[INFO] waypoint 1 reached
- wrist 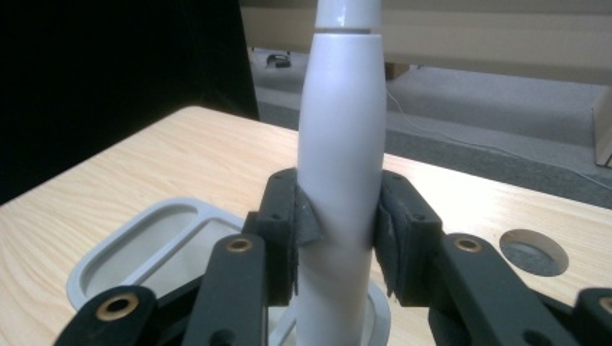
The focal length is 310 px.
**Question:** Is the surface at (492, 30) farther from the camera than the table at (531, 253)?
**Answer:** yes

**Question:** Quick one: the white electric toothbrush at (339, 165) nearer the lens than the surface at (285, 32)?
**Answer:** yes

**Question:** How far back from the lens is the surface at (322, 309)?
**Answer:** 94 millimetres

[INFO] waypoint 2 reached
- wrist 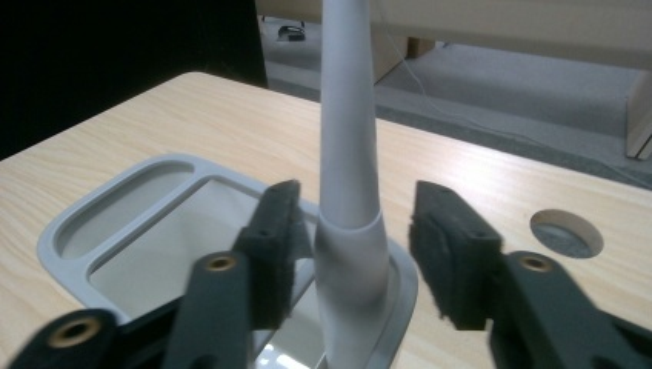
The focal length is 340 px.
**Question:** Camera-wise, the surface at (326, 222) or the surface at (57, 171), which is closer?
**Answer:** the surface at (326, 222)

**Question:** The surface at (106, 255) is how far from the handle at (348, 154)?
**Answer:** 110 millimetres

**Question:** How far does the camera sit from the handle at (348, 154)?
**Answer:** 78 millimetres

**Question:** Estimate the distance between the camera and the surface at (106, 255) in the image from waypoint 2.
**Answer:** 129 millimetres

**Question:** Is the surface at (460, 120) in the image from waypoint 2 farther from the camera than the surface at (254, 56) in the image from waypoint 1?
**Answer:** no

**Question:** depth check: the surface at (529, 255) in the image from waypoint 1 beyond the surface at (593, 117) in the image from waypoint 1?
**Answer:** no

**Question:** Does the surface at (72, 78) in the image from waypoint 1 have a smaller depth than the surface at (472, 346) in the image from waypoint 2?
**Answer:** no

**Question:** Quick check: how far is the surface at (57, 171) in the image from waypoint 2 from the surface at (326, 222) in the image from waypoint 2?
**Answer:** 392 millimetres

